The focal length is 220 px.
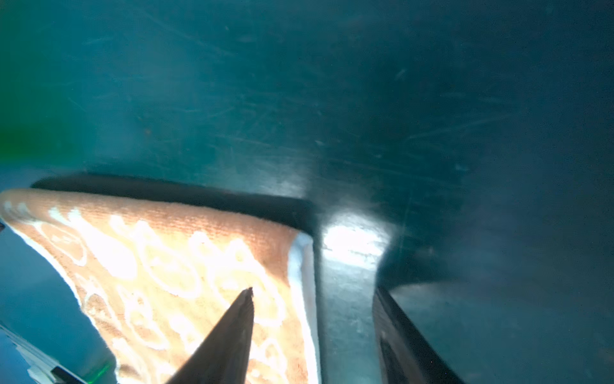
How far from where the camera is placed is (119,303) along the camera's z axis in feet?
0.596

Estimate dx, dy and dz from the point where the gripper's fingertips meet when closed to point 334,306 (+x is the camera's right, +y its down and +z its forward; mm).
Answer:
(14, 10, 17)

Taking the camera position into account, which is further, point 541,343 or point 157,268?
point 157,268

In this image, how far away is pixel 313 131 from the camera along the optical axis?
3.17 inches

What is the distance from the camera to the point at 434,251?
8.2cm

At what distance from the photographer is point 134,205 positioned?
4.90 inches

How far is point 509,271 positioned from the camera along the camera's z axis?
7.5cm

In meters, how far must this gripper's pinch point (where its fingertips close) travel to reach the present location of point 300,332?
0.031

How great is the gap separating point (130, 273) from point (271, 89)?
163 millimetres

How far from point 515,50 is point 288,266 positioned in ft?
0.325

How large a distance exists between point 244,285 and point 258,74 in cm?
9.5

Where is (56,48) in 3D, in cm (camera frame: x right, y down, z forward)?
(-13.0, -6.3, 11.0)

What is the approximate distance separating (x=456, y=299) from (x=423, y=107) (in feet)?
0.239

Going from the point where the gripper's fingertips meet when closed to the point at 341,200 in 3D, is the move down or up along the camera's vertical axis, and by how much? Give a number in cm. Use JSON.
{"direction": "up", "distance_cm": 4.3}

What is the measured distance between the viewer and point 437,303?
0.295 ft

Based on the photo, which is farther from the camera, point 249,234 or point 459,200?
point 249,234

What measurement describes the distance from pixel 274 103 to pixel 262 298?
90 millimetres

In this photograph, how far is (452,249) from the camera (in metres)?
0.079

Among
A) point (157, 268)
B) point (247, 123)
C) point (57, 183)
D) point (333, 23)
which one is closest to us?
point (333, 23)

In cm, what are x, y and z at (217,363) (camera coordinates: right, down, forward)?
(-2.6, 4.9, 6.1)

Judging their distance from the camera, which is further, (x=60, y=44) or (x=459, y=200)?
(x=60, y=44)

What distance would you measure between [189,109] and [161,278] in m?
0.108

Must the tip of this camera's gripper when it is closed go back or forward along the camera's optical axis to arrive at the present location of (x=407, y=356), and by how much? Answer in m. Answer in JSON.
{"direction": "back", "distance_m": 0.032}

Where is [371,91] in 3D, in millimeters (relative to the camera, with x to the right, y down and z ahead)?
(20, -27, 69)

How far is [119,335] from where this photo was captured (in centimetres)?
20.8

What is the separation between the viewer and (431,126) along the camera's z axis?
6.7cm

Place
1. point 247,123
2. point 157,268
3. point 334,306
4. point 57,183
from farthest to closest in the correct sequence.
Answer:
1. point 57,183
2. point 157,268
3. point 334,306
4. point 247,123
